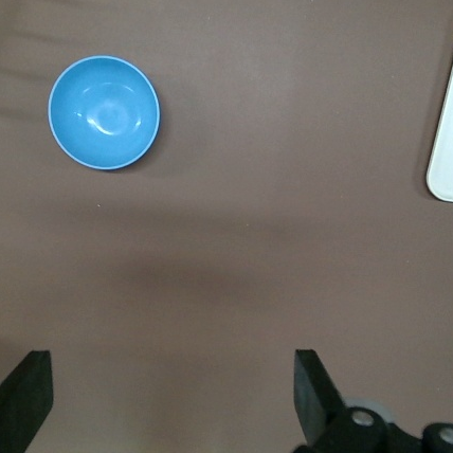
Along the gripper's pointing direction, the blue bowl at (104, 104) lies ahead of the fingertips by 380 millimetres.
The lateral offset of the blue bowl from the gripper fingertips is 114 millimetres left.
